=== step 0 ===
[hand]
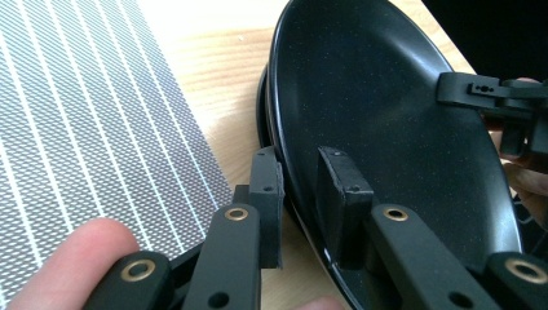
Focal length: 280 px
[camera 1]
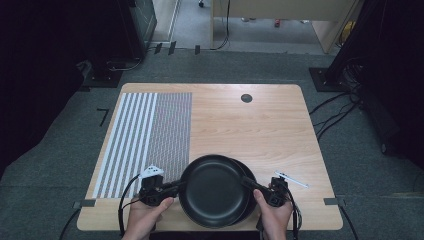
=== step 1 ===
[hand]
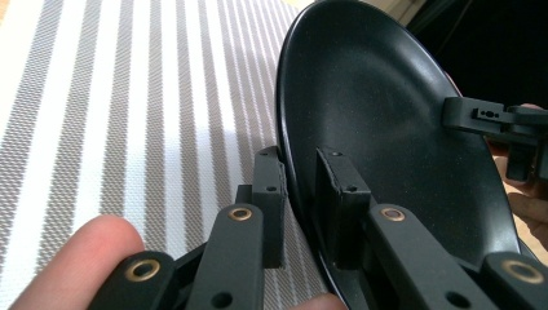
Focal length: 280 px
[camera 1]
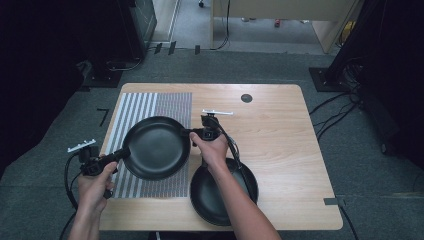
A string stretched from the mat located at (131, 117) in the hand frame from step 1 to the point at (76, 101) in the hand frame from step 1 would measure 31 mm.
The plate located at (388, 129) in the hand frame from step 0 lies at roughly 192 mm from the camera.
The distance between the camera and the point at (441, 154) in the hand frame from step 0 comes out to 204 mm.
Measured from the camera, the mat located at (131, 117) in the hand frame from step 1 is 183 mm away.
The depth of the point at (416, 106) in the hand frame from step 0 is 211 mm.
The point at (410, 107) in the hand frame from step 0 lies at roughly 209 mm from the camera.
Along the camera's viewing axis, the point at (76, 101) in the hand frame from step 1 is 169 mm out.
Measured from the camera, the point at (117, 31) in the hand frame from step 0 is 172 mm away.
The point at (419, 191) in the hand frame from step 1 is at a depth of 184 mm.
